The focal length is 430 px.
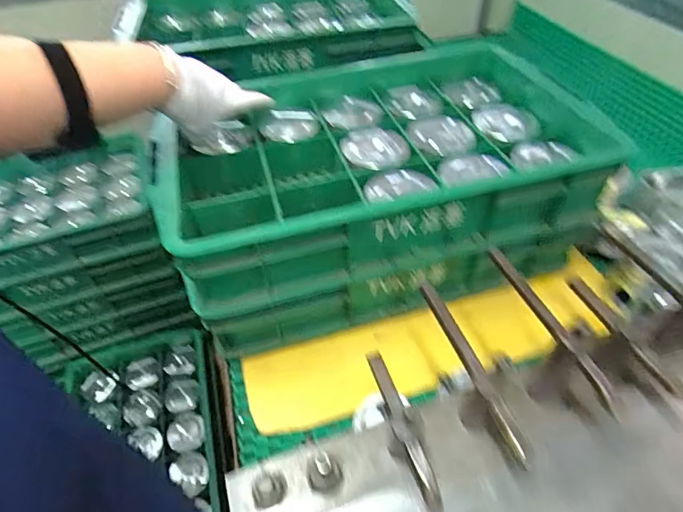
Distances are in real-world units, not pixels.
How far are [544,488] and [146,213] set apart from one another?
0.864 meters

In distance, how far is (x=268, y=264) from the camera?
16.45 inches

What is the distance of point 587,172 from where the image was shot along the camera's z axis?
0.454 m

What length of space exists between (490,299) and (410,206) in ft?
0.710

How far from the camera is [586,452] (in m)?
0.298

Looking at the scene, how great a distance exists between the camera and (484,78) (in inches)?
25.95

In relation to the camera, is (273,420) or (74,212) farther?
(74,212)

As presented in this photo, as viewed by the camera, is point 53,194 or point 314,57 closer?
point 314,57

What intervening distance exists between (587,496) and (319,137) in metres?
0.468

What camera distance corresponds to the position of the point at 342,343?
53.5cm

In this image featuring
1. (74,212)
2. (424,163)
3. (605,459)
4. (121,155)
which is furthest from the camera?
(121,155)

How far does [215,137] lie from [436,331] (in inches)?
15.49

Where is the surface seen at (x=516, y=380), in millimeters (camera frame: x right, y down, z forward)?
(141, 100, 342)

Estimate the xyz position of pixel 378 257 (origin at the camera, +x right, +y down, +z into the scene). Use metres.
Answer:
(0.040, 0.001, 0.460)

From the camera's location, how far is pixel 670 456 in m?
0.297

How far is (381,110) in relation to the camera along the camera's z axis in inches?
24.29

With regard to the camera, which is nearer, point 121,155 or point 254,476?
point 254,476

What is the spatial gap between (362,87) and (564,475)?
1.831 feet

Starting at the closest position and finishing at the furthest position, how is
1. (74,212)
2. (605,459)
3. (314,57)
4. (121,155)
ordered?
(605,459), (314,57), (74,212), (121,155)

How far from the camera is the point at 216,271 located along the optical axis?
40.1 cm

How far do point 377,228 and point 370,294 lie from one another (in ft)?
0.366

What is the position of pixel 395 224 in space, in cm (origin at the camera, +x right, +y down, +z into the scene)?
(5.5, -3.2, 43.9)

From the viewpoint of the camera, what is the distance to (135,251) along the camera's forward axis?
0.918m
